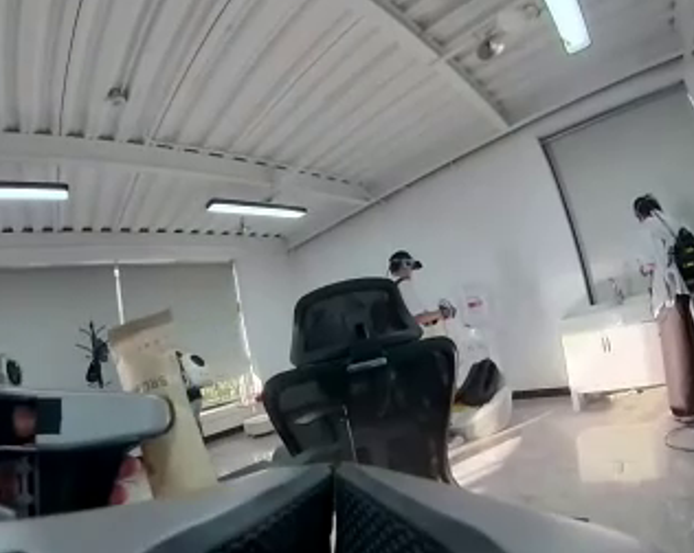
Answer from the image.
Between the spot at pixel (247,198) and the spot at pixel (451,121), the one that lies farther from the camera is the spot at pixel (247,198).
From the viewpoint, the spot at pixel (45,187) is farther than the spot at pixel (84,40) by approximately 0.64 m.
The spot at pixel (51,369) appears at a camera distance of 2.94 m.
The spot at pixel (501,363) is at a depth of 3.31 m.
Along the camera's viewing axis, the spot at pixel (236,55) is 1.90 m out.
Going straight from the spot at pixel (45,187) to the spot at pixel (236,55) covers 1.75 m.
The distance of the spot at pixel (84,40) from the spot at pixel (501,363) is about 4.33 m.
